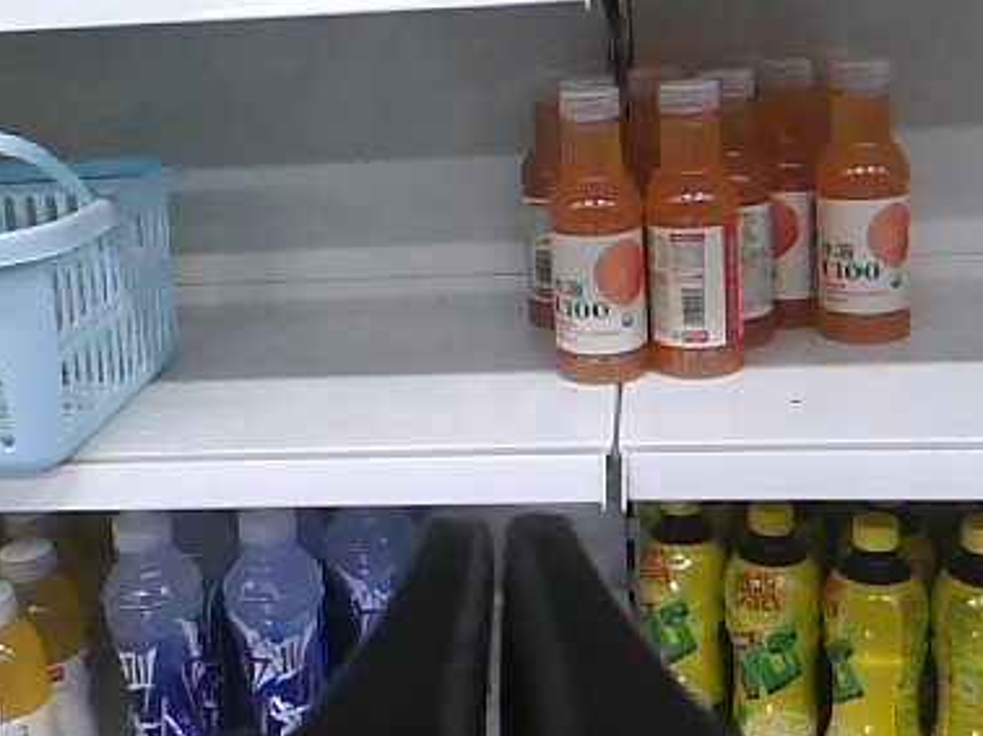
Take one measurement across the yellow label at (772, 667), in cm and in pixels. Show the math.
Real size ≈ 5.4 cm
Opposite edges: (734, 667), (815, 667)
Size in the image = 815 - 734 = 81 px
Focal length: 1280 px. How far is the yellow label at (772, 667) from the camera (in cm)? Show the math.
Depth = focal length * real size / size in the image = 1280 * 5.4 / 81 = 85.3 cm
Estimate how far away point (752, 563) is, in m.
0.868
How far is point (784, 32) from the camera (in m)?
1.017
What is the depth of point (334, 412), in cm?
84.8
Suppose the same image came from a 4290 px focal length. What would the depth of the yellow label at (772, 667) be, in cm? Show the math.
Depth = focal length * real size / size in the image = 4290 * 5.4 / 81 = 286.0 cm
